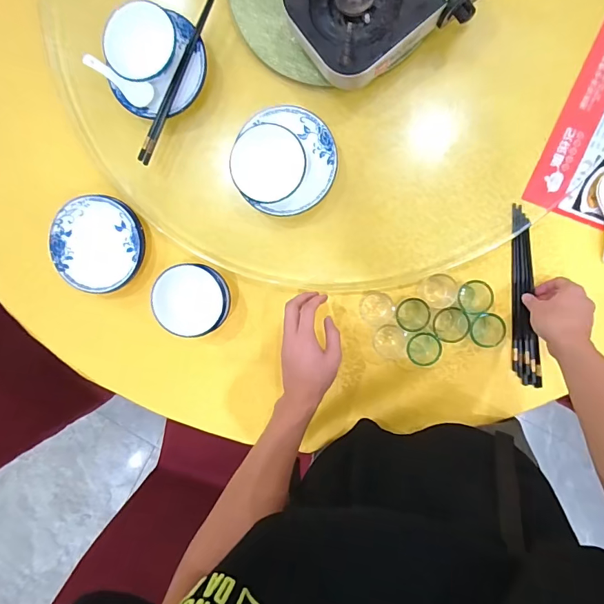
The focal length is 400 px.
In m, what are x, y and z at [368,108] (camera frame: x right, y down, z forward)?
(0.107, -0.310, 0.641)

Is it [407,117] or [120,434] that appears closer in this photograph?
[407,117]

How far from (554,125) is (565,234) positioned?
167 millimetres

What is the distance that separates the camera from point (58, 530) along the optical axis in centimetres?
172.8

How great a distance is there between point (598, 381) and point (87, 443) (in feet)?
5.781

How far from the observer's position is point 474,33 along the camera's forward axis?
603 mm

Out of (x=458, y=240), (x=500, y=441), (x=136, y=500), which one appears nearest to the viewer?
(x=500, y=441)

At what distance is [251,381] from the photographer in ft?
2.402

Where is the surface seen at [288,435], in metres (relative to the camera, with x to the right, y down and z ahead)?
(-0.017, 0.169, 0.504)

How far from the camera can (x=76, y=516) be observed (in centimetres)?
170.5

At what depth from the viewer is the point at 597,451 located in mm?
415

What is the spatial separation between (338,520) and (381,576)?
1.96 inches

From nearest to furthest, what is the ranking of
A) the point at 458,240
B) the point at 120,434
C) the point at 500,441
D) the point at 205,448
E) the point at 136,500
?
1. the point at 500,441
2. the point at 458,240
3. the point at 136,500
4. the point at 205,448
5. the point at 120,434

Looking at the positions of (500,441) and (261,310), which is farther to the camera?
(261,310)

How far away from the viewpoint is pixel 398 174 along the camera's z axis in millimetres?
632

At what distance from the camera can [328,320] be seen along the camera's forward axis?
1.917ft

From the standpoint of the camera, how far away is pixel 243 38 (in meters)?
0.644

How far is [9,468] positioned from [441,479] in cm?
193.8

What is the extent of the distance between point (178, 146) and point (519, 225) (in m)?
0.574

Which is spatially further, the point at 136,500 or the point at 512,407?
the point at 136,500

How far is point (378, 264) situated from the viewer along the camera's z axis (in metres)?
0.656

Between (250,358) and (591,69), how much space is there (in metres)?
0.708

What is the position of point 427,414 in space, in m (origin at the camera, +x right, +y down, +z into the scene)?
(0.214, 0.191, 0.680)
